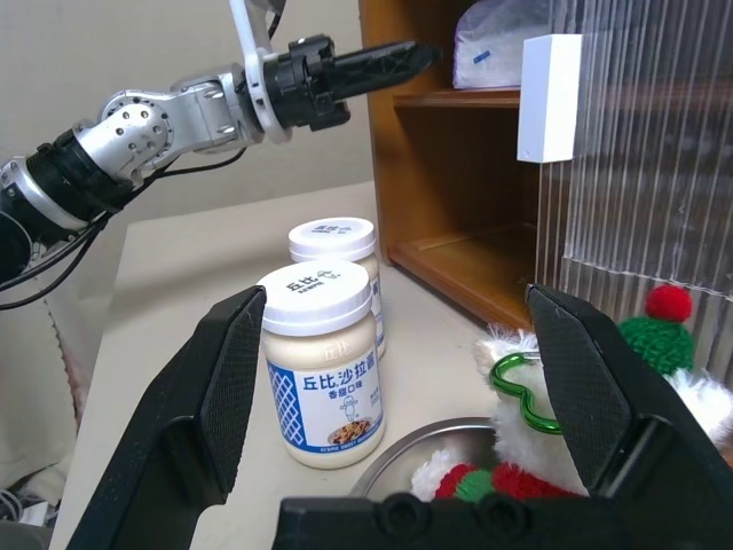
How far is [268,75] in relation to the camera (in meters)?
0.310

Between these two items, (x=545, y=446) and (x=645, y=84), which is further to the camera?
(x=645, y=84)

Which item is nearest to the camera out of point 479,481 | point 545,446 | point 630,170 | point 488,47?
point 545,446

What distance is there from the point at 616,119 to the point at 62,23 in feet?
3.315

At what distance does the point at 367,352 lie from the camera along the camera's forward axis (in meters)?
0.223

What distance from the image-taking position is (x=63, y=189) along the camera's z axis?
1.028 ft

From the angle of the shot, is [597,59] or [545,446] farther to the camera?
[597,59]

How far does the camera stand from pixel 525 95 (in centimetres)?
22.7

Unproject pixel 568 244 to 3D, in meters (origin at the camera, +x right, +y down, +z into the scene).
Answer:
(0.115, -0.017, 0.248)

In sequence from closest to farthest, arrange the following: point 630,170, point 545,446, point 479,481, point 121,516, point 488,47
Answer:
point 121,516
point 545,446
point 479,481
point 630,170
point 488,47

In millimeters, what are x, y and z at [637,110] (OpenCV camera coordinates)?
(122, -73, 197)

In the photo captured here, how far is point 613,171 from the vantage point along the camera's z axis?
21.4 cm

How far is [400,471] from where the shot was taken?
0.632 feet

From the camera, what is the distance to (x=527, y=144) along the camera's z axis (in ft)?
0.762

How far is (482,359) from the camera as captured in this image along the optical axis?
16.9 centimetres

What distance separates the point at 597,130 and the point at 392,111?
0.727 feet

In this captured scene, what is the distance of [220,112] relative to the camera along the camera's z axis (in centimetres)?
32.4

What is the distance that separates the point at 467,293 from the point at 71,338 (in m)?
0.964

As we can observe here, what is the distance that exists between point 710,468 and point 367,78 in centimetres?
29.9

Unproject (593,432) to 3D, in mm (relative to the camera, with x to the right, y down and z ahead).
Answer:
(40, 27, 77)

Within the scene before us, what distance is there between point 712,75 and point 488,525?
0.634ft

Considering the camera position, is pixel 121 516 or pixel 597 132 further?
pixel 597 132

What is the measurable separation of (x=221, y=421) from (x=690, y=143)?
0.204 meters
